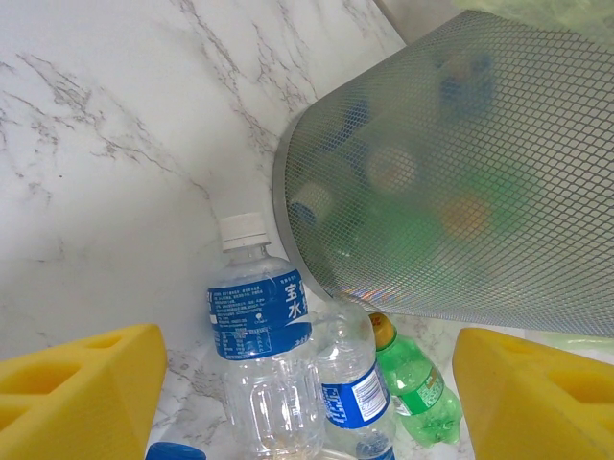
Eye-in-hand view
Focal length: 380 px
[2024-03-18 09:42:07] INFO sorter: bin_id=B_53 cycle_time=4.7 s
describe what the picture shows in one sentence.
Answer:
a gripper with yellow fingers is over a white marbled surface with a few plastic bottles beside a mesh bin that has more bottles inside.
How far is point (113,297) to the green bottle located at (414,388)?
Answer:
26.1 centimeters
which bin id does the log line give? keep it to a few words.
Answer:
B_53
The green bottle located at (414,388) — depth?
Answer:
33.5 centimeters
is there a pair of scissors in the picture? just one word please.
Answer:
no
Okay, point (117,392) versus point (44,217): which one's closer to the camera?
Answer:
point (117,392)
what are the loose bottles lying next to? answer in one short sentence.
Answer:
they're next to a grey mesh bin.
